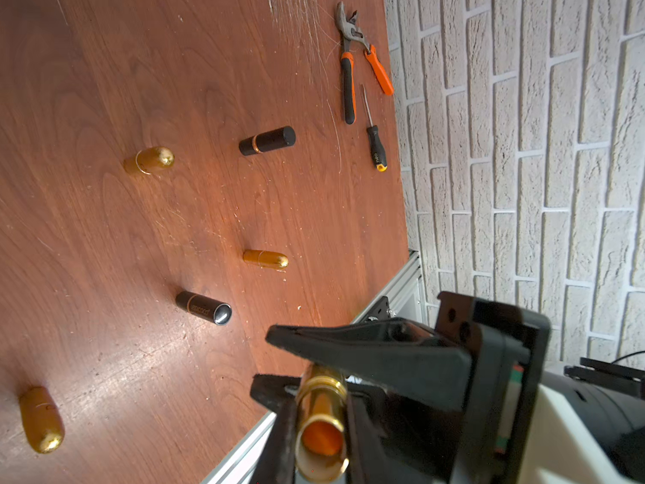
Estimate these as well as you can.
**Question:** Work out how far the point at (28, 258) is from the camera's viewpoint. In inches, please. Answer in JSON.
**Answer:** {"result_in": 8.9}

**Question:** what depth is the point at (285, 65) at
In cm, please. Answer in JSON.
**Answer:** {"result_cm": 40.9}

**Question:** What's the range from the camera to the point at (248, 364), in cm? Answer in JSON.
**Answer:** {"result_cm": 39.0}

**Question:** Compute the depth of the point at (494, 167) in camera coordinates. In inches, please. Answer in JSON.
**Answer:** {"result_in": 24.9}

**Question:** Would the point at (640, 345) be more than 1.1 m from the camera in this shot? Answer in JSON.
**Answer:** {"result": false}

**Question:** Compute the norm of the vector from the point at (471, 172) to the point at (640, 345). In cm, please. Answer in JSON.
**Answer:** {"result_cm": 46.2}

